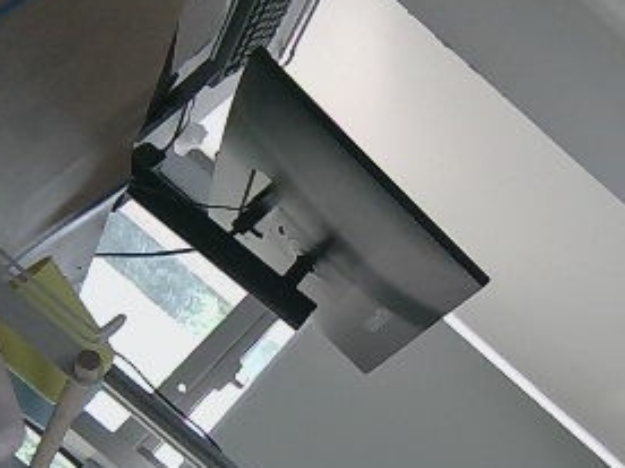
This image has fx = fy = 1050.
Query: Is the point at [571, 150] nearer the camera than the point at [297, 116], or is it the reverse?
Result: the point at [297, 116]
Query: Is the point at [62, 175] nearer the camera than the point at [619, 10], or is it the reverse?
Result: the point at [62, 175]
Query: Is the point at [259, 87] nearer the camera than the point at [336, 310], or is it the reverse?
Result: the point at [259, 87]
